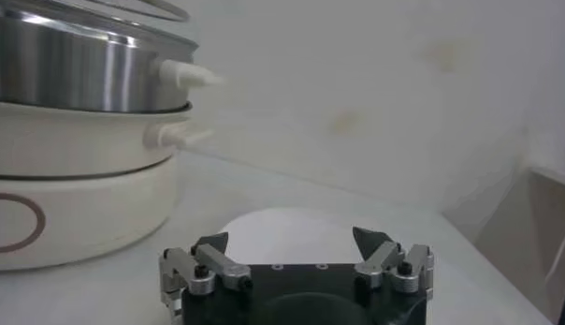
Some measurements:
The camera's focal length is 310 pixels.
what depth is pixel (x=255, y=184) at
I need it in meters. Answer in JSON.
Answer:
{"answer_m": 0.592}
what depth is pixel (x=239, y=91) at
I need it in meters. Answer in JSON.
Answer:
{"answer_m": 0.656}
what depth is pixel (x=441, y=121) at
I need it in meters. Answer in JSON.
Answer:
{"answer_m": 0.637}
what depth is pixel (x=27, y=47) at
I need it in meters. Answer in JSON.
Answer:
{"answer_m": 0.205}
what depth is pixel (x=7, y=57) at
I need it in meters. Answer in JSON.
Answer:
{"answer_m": 0.202}
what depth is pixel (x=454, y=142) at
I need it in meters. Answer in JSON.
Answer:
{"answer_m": 0.645}
